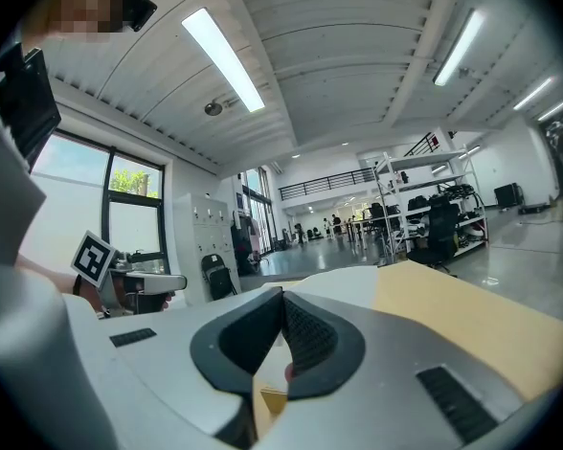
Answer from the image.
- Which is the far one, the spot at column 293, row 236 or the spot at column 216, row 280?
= spot at column 293, row 236
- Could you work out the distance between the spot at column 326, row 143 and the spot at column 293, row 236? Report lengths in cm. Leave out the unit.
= 332
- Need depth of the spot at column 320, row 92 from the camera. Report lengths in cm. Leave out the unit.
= 150
